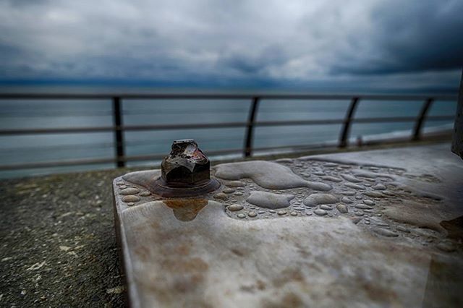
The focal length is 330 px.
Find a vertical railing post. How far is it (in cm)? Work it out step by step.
Pixel: (118, 131)
Opposite edges: (116, 96), (120, 166)
Apparent size = √((120 - 116)² + (166 - 96)²) = 70 px
Actual size ≈ 105.0 cm
Distance = focal length × actual size / apparent size = 330 × 105.0 / 70 = 495.0 cm
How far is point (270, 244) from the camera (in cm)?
160.0
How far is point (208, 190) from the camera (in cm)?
214.1
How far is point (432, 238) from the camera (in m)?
1.674
